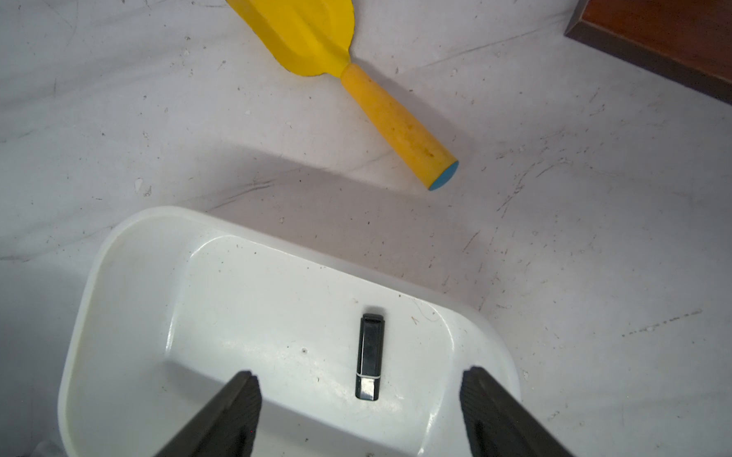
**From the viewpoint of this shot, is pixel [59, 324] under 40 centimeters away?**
Yes

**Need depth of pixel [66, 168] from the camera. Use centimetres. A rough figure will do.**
22 centimeters

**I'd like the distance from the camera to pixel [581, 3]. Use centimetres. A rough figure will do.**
19 centimeters

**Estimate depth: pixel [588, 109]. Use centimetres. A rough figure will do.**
20 centimeters

